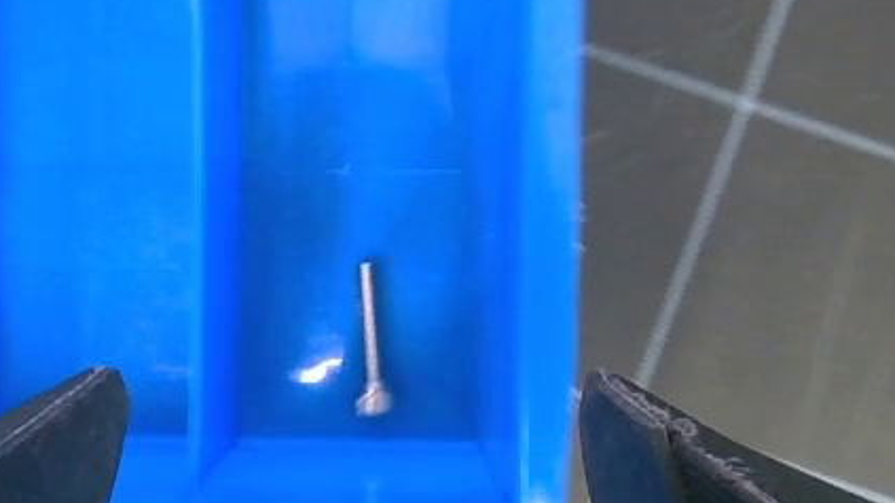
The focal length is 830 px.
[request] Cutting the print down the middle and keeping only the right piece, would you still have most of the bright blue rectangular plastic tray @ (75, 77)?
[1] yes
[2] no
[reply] 2
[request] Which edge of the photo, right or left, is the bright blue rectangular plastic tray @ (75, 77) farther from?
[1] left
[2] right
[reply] 2
